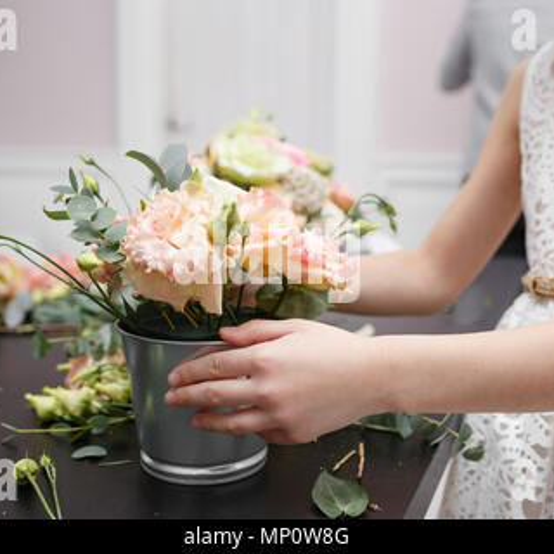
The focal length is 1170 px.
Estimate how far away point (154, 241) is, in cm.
76.4
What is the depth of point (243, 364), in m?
0.795
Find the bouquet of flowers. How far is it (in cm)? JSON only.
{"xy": [206, 239], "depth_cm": 76.8}
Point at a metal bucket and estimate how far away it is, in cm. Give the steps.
Position in the image: (175, 425)
Edges: (118, 328), (222, 482)
Apparent size = √((222 - 118)² + (482 - 328)²) = 186 px
Physical size ≈ 13.3 cm
Distance = focal length × physical size / apparent size = 1170 × 13.3 / 186 = 83.7 cm
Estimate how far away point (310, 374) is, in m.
0.793
